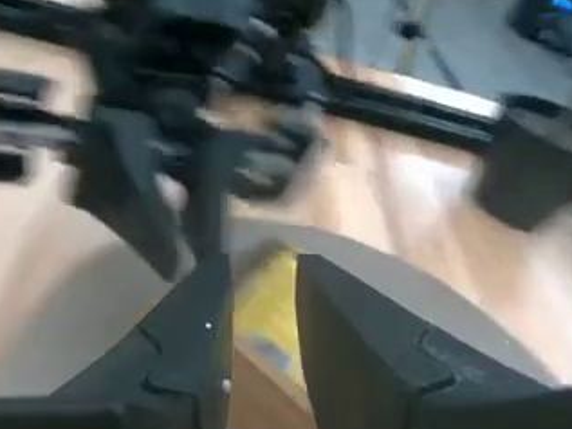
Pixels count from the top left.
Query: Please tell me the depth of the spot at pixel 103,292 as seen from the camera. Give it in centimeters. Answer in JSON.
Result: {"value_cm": 36.2}
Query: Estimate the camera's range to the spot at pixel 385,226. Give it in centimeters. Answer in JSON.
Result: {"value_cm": 52.6}
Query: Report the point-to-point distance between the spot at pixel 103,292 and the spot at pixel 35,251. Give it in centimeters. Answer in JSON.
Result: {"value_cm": 5.6}
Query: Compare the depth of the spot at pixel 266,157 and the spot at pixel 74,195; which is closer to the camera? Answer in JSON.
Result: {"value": "spot at pixel 74,195"}
